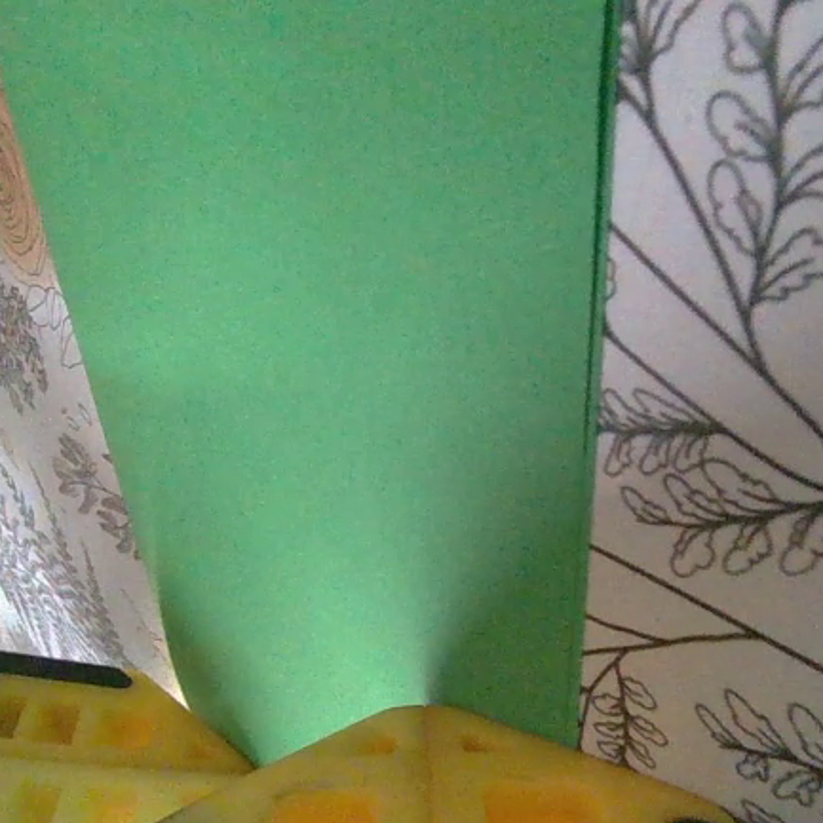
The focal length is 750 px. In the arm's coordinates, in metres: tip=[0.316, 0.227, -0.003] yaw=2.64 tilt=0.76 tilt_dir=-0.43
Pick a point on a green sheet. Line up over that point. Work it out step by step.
Green sheet: pixel (324, 210)
Where the gripper would land: (441, 736)
Offset right in the image ≈ -0.015 m
Offset up in the image ≈ 0.063 m
Image right, in the arm's axes = (cos(yaw), sin(yaw)) = (cos(2.64), sin(2.64)) = (-0.877, 0.481)
Image up, in the arm's axes = (-sin(yaw), cos(yaw)) = (-0.481, -0.877)
Move = offset right * image right + offset up * image up = -0.015 * (-0.877, 0.481) + 0.063 * (-0.481, -0.877) = (-0.017, -0.062) m
Target = tip + move = (0.316, 0.227) + (-0.017, -0.062) = (0.299, 0.165) m
Length of the move = sqrt((-0.017)^2 + (-0.062)^2) = 0.064 m
Lined up before the move (within 0.02 m)? 0.064 >= 0.02, so no
